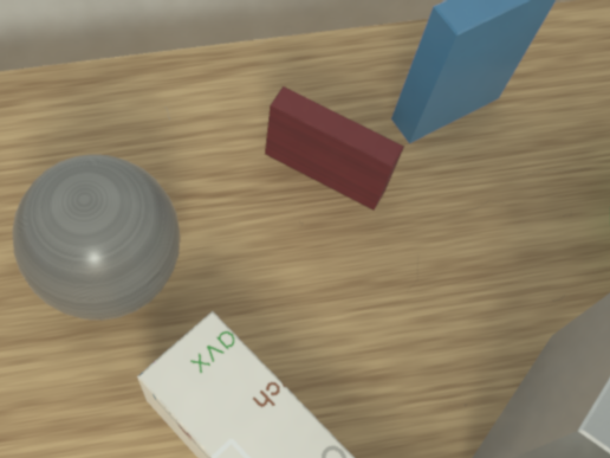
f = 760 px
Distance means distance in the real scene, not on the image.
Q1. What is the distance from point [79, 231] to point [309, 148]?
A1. roughly 4.9in

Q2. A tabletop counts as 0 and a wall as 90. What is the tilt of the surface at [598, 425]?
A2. roughly 0 deg

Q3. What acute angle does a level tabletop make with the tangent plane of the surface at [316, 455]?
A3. roughly 0 deg

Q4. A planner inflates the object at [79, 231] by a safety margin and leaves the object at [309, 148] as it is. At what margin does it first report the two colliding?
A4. roughly 2.5in

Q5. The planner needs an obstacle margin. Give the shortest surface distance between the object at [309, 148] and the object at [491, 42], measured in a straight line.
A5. roughly 1.2in

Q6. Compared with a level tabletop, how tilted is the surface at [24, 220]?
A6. roughly 49 deg

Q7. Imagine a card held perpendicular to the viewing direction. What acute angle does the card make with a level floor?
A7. roughly 26 deg

